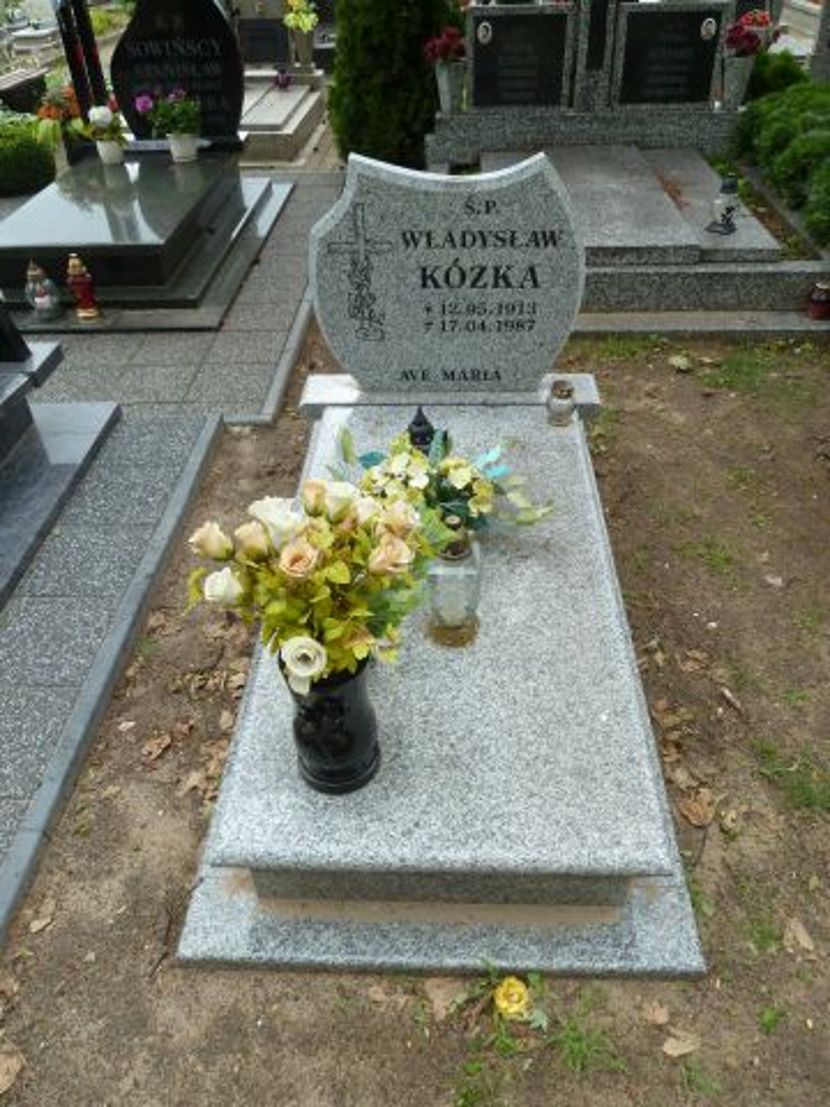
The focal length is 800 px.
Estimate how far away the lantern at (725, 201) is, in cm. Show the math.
Edges: (734, 175), (719, 235)
True span ≈ 24.5 cm
Apparent span = √((734 - 719)² + (235 - 175)²) = 62 px
Distance = focal length · true span / apparent span = 800 · 24.5 / 62 = 316.1 cm
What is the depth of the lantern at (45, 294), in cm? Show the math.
Edges: (27, 264), (56, 317)
True span ≈ 25.1 cm
Apparent span = √((56 - 27)² + (317 - 264)²) = 60 px
Distance = focal length · true span / apparent span = 800 · 25.1 / 60 = 334.7 cm
